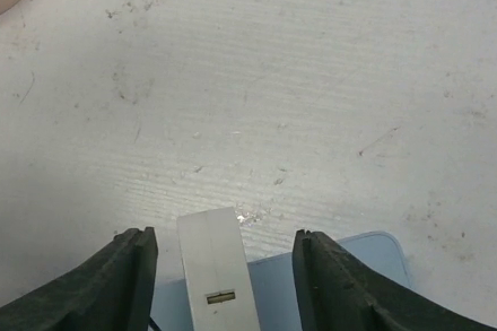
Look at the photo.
Q: Under 8.2 cm from my fingertips to the silver rectangular metal plug at pixel column 226, row 326?
[A] No
[B] Yes
A: [B]
